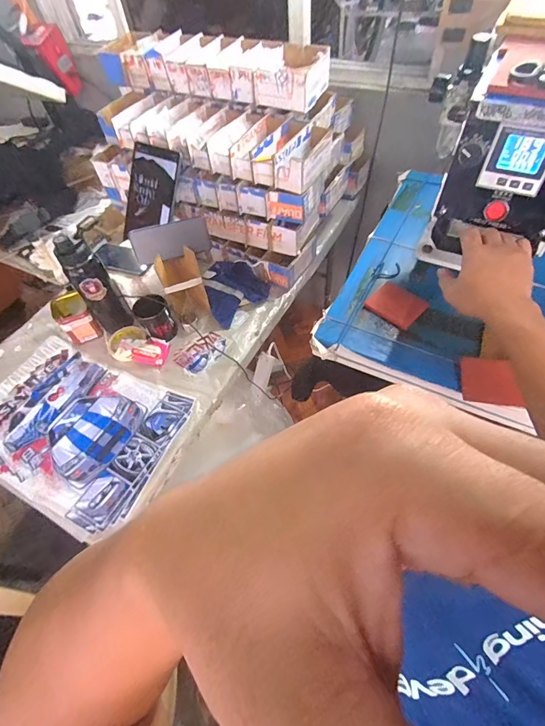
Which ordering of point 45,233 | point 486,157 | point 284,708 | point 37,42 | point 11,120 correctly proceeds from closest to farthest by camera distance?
point 284,708 → point 486,157 → point 45,233 → point 37,42 → point 11,120

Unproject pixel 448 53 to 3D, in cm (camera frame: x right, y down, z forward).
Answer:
(48.5, -85.5, 99.7)

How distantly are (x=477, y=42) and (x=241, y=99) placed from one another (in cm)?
58.3

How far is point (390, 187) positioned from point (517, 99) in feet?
2.836

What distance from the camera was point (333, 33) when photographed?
1.199 meters

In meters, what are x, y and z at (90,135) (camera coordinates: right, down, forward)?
(-0.848, -1.063, 1.694)

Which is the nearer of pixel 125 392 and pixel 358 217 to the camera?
pixel 125 392

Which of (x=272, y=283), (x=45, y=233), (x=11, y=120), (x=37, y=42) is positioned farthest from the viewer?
(x=11, y=120)

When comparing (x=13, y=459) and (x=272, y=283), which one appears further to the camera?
(x=272, y=283)

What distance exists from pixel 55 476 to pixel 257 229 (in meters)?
0.760

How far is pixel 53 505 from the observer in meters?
0.734

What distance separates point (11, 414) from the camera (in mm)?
877

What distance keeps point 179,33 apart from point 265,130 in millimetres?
487

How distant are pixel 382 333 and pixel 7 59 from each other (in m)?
1.936

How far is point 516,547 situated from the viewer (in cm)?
6.0

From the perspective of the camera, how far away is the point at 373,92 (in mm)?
1131

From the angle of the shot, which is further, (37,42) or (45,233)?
(37,42)

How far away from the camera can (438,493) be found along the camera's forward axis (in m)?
0.066

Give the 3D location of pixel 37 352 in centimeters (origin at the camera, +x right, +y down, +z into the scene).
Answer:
(-63.3, -2.8, 98.4)

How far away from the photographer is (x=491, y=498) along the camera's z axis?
64 millimetres

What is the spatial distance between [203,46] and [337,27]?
1.577 feet

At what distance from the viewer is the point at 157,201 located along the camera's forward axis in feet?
3.245

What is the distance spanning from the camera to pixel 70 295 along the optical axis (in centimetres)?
100.0
